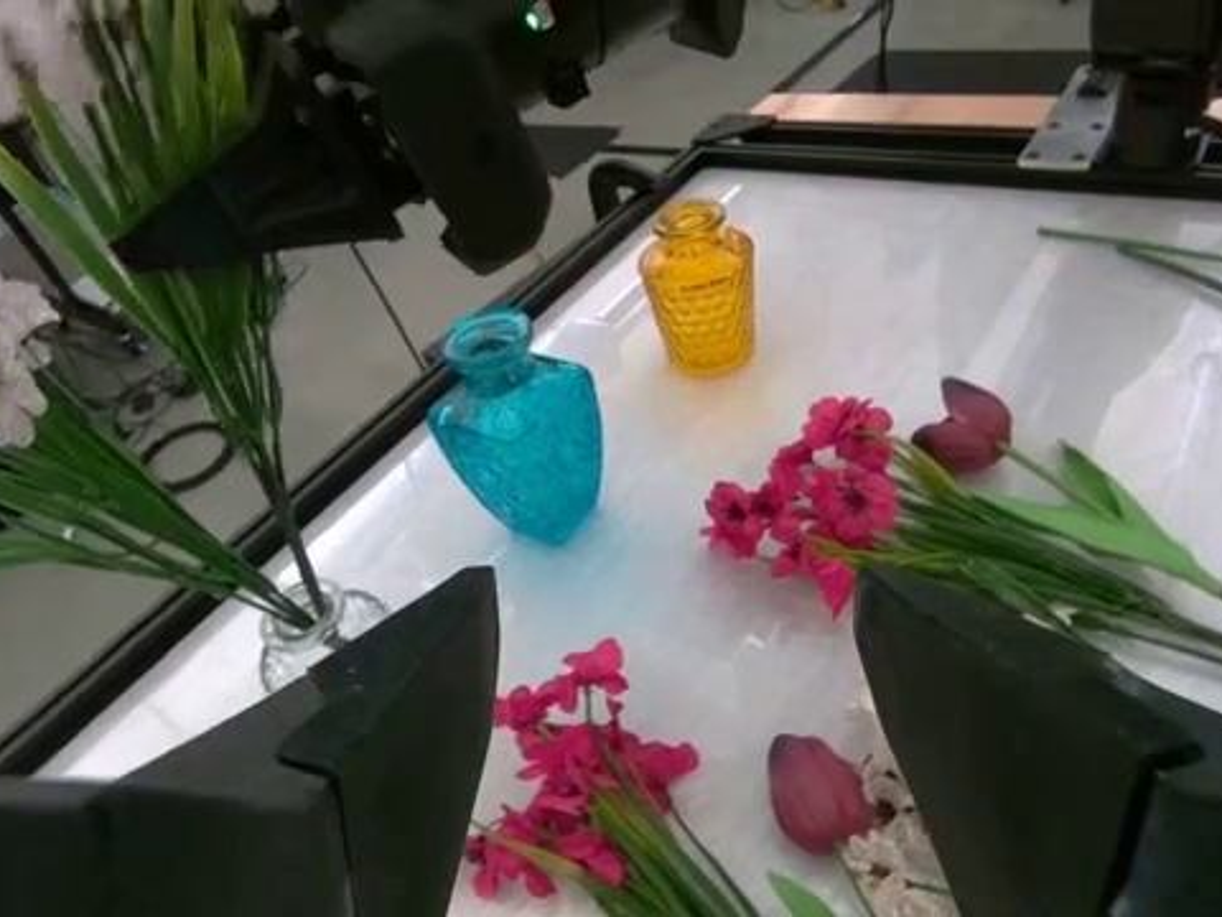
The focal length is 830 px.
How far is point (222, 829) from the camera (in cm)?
4.6
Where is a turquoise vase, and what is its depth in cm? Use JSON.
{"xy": [518, 419], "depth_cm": 41.3}
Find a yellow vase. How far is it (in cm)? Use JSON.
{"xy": [698, 255], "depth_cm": 52.2}
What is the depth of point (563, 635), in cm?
42.8
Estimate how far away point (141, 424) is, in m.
2.455
